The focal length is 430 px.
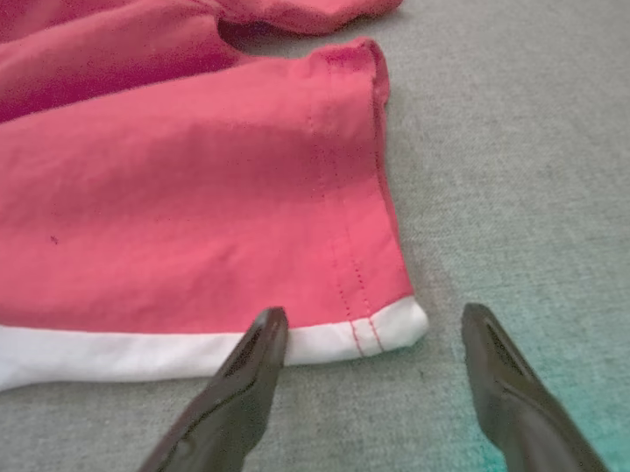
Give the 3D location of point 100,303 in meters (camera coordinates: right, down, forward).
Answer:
(-0.054, 0.017, 0.115)

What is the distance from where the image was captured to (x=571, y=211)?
0.122 m

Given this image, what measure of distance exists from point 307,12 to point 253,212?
12.1cm

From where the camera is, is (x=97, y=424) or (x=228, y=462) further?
(x=97, y=424)

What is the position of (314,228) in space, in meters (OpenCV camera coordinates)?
(0.000, -0.002, 0.123)

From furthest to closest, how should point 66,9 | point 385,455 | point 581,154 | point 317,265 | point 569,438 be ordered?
point 66,9 → point 581,154 → point 317,265 → point 385,455 → point 569,438

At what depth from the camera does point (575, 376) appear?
92 mm

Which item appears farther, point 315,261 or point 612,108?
point 612,108

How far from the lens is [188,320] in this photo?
0.112m

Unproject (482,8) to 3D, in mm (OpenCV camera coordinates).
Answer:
(84, -113, 219)

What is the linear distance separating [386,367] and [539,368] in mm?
37

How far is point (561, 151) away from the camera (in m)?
0.139

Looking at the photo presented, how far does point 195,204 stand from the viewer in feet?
0.425

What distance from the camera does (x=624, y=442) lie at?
0.082 meters

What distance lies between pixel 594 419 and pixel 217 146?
120 millimetres

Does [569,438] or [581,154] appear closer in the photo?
[569,438]

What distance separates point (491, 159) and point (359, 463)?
10.3 centimetres

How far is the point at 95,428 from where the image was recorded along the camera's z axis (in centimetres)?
10.2

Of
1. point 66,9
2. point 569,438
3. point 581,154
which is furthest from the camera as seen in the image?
point 66,9

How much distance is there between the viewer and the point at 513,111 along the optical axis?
6.16 inches

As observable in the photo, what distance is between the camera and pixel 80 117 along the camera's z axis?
0.141m

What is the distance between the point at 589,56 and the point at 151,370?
0.203 metres

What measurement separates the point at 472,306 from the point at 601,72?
0.441 ft
